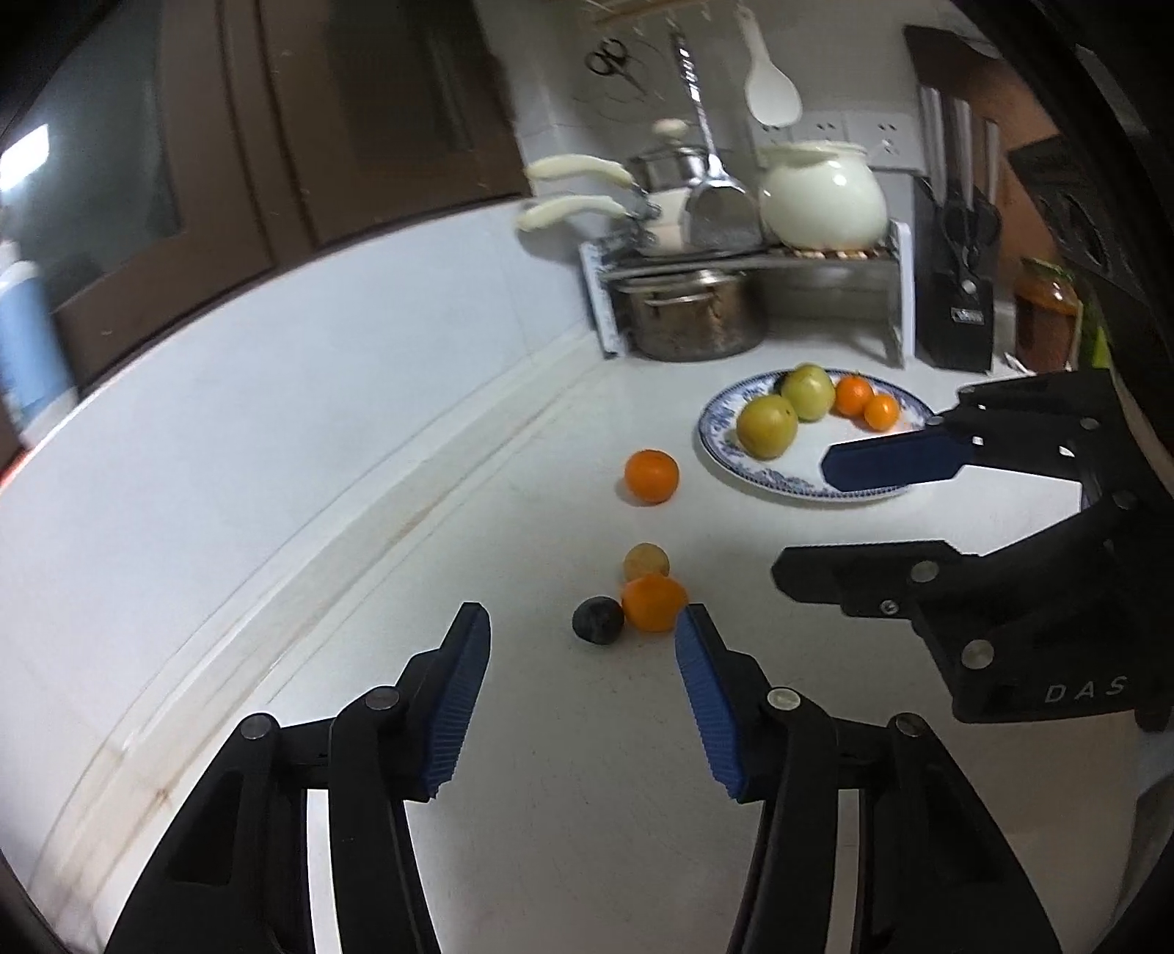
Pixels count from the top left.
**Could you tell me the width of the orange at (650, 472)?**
~1.5 inches.

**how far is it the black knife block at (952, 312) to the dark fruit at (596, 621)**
~19.6 inches.

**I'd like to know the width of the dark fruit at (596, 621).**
~1.0 inches.

